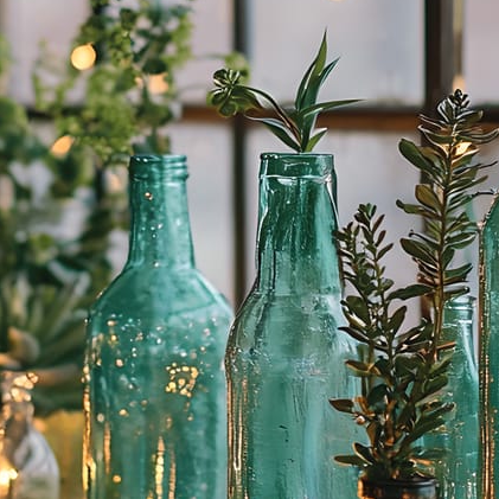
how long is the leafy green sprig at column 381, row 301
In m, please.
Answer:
0.19 meters, roughly.
